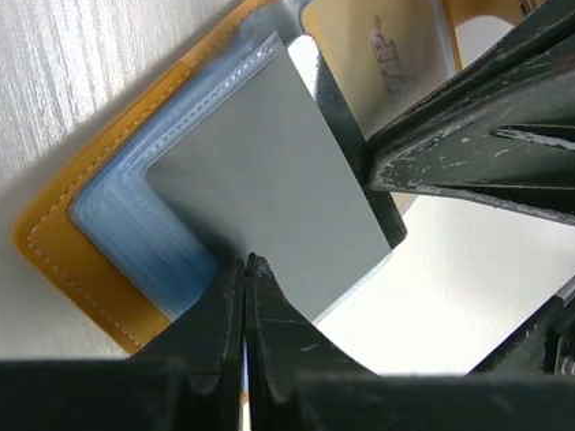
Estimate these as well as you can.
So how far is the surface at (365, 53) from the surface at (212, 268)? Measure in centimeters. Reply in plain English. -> approx 7.7 cm
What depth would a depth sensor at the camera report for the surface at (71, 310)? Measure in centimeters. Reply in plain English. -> The camera is 12.6 cm from the surface at (71, 310).
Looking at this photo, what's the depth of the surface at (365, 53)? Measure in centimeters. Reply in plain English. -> Its depth is about 15.7 cm.
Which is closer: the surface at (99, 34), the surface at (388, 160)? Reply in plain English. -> Closer: the surface at (99, 34)
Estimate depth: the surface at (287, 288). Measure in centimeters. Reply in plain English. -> Close to 15.9 cm.
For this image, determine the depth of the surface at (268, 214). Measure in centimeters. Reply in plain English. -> I'd say 14.5 cm.
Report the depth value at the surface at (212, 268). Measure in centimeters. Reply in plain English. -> 14.0 cm, roughly.
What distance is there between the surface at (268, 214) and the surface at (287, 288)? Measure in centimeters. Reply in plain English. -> That's roughly 2.7 cm.
